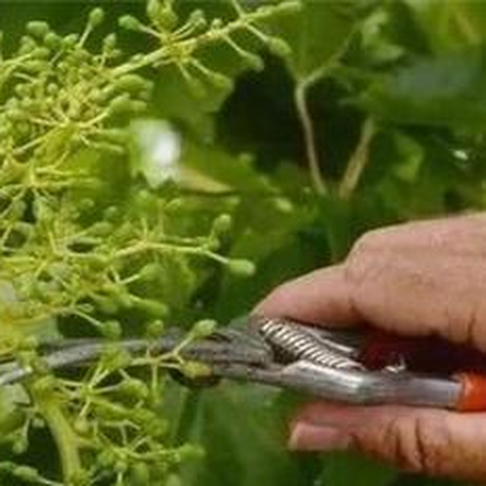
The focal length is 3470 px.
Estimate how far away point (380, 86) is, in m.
1.048
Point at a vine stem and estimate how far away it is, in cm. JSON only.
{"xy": [308, 135], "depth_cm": 110.5}
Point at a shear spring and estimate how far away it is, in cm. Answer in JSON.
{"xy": [304, 344], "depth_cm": 83.3}
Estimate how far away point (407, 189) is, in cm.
109.3
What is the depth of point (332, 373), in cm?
81.9
